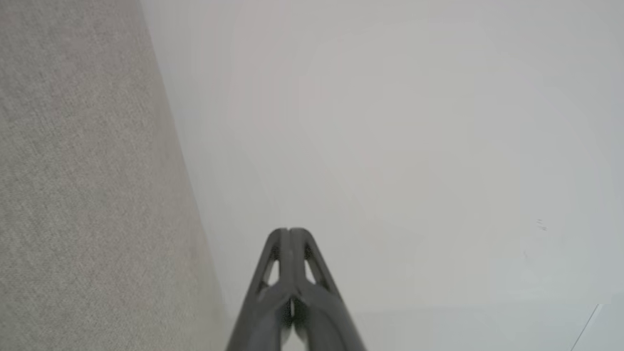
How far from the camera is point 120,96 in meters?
0.268

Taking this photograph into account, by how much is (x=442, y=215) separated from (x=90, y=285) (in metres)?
0.562

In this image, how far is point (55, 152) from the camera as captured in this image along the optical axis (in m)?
0.191

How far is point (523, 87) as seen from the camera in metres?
0.505

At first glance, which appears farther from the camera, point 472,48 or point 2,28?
point 472,48

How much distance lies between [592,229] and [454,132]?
319 millimetres

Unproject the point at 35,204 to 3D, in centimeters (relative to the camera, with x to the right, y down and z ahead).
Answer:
(-14.5, 1.5, 17.3)

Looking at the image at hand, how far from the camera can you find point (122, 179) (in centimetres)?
26.1

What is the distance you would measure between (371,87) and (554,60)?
0.239 m

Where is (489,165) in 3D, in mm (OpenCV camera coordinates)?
(282, -16, 578)

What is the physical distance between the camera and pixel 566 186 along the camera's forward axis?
0.581 meters

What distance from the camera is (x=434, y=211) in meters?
0.633

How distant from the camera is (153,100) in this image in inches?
13.39

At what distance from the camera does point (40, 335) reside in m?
0.170

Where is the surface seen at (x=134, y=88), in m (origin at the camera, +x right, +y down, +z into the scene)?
(-0.154, -0.076, 0.297)

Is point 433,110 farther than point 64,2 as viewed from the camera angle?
Yes

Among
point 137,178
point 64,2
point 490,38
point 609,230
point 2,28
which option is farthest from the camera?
point 609,230

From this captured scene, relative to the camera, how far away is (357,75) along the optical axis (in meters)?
0.527

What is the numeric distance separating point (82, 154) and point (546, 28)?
0.534 m

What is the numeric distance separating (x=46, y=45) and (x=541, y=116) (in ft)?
1.924

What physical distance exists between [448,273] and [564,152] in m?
0.295

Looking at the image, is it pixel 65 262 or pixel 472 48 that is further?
pixel 472 48

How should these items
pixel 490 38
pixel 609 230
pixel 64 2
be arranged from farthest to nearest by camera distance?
pixel 609 230
pixel 490 38
pixel 64 2
